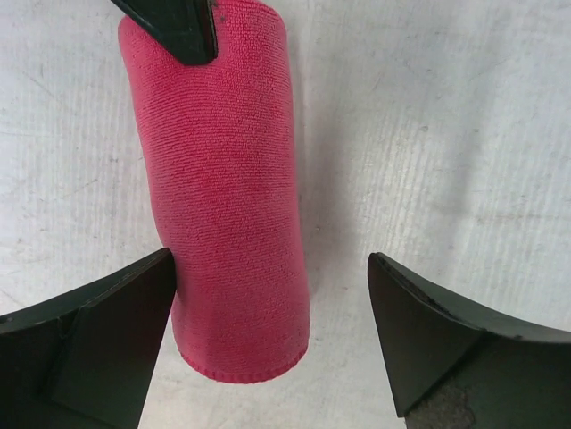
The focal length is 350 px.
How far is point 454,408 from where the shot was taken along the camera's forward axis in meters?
0.075

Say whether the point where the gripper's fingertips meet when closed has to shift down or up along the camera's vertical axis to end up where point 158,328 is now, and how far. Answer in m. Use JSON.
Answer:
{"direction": "down", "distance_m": 0.023}

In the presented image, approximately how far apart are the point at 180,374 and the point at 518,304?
212 millimetres

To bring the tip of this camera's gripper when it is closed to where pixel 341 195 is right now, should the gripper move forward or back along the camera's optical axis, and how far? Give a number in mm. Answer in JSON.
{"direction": "forward", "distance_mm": 45}

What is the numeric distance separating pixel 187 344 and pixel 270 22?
0.136 m

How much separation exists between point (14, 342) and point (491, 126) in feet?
0.687

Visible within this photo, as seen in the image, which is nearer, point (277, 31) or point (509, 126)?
point (277, 31)

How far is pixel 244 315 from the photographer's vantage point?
0.141 metres

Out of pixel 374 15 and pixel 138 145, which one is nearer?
pixel 374 15

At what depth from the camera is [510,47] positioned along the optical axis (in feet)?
0.568

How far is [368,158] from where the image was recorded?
18.9cm

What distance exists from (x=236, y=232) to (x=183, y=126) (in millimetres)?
45

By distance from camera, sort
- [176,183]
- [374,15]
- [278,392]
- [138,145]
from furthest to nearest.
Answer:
[278,392] > [138,145] > [374,15] > [176,183]

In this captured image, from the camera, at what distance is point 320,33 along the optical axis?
0.581ft

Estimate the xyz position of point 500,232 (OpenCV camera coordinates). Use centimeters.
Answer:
(12.1, 0.8, 19.4)

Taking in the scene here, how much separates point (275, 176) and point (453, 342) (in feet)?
0.294

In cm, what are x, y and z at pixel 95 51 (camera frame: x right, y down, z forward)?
(-10.0, -8.9, 18.5)

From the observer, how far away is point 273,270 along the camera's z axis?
0.143 m

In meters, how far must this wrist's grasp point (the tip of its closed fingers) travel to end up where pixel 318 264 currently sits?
0.062

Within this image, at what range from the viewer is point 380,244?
0.200 metres

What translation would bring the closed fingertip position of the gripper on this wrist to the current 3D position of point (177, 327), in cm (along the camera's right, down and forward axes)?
(-4.2, 3.1, 0.5)

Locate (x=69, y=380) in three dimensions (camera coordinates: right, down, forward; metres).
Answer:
(-0.047, 0.035, 0.076)

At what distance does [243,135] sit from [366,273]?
0.114 m

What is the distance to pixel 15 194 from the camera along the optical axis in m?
0.206

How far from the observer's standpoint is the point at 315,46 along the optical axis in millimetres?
179

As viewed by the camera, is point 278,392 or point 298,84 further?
point 278,392

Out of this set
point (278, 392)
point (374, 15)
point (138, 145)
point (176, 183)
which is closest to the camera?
point (176, 183)
